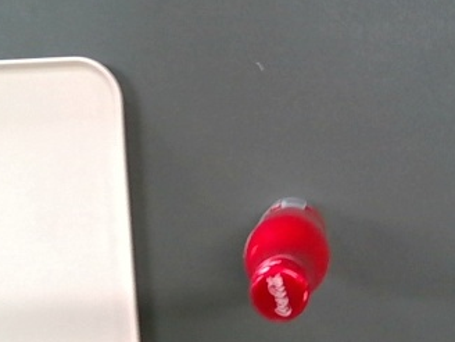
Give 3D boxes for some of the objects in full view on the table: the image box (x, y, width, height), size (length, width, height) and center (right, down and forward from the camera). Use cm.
- red bottle: [243, 197, 87, 124], [4.4, 4.3, 18.5], [3.9, 4.1, 33.6] cm

